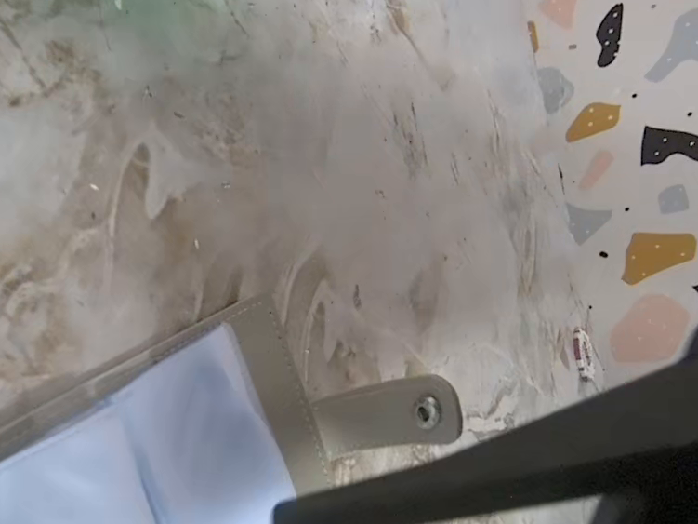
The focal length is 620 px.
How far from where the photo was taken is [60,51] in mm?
168

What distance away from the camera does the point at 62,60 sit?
0.168 meters

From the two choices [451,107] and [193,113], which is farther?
[451,107]

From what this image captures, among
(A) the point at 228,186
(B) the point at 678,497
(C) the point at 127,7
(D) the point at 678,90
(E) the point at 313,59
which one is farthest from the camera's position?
(D) the point at 678,90

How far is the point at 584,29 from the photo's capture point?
685 mm

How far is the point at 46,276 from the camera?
0.471 feet

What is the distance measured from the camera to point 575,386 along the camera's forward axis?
1.746 feet

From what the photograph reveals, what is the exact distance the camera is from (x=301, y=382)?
22.7cm

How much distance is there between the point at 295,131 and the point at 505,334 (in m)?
0.214

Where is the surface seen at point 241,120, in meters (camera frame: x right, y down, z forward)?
(-0.040, -0.046, 0.236)

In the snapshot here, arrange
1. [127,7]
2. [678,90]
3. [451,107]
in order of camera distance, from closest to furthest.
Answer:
[127,7] → [451,107] → [678,90]

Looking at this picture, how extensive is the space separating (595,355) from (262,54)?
43.2 cm

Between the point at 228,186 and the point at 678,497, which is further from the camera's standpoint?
the point at 228,186

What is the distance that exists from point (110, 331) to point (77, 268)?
18mm

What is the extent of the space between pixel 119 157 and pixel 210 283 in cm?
4.6

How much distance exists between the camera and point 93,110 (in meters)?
0.173

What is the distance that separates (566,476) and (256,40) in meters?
0.192

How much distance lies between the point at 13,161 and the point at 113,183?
0.106ft

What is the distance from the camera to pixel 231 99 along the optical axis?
0.766 feet

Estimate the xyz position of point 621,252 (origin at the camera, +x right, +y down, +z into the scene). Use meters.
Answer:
(0.230, 0.002, 0.683)

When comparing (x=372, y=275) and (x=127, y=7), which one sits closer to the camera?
(x=127, y=7)

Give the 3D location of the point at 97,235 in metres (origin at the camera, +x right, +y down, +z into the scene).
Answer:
(-0.067, -0.008, 0.162)

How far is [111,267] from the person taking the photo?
0.164 meters
